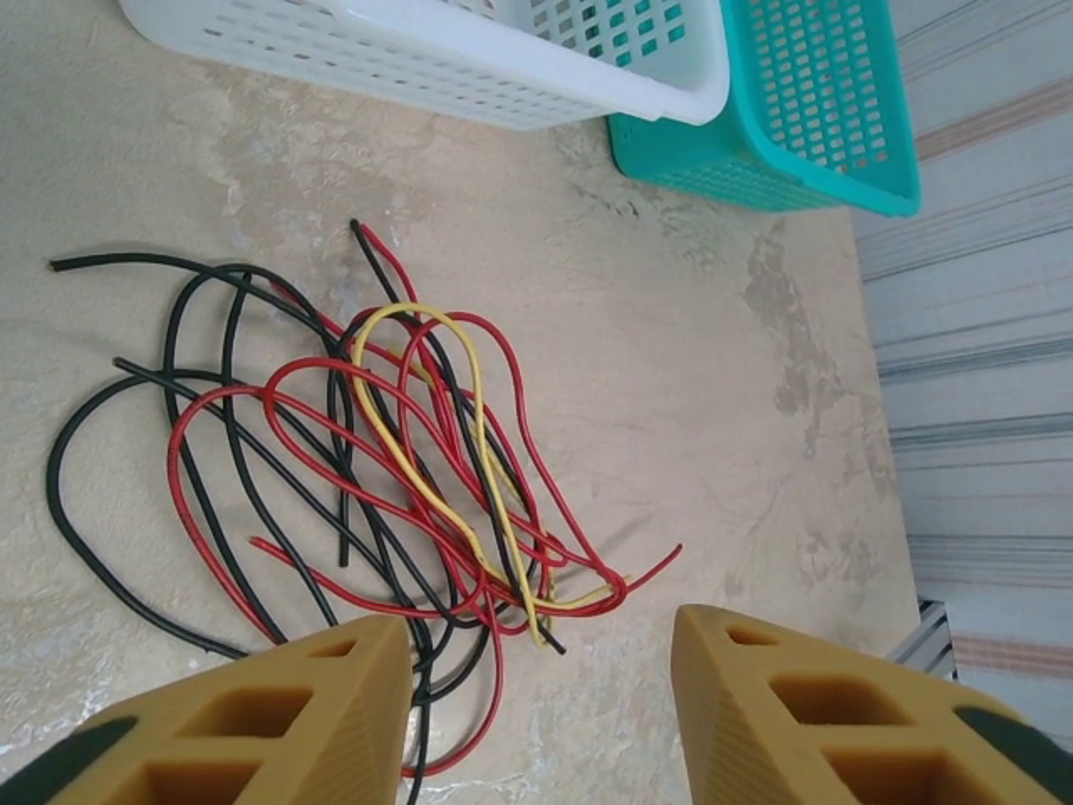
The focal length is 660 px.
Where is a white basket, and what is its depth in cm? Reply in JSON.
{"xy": [500, 62], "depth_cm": 20.6}
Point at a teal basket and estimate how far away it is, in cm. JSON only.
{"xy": [813, 133], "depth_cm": 51.4}
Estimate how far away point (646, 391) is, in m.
0.399
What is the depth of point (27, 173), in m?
0.204
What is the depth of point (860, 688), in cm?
6.9
